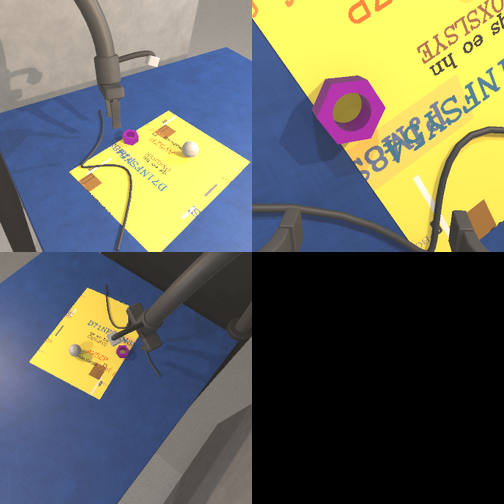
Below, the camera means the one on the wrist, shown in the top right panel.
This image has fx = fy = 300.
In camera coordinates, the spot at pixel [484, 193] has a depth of 28 centimeters.
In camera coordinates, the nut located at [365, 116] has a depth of 20 centimeters.
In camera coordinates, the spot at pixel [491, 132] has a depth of 25 centimeters.
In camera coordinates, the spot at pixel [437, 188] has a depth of 26 centimeters.
